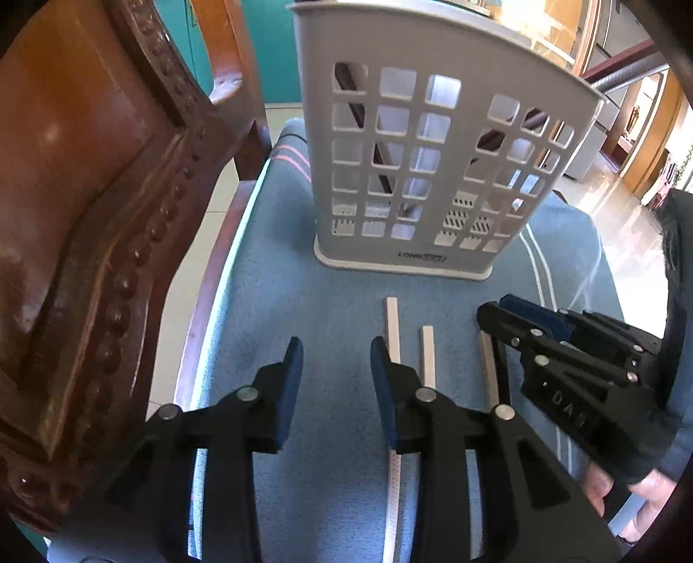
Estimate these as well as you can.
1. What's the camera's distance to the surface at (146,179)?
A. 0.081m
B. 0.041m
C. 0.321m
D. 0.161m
A
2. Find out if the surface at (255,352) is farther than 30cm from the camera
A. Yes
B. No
B
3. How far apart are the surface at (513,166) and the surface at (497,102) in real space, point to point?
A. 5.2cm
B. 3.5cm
B
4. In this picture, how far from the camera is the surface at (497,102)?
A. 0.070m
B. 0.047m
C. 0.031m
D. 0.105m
A
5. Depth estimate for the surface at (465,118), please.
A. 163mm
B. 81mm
B
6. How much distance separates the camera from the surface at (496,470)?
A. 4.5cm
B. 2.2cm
A
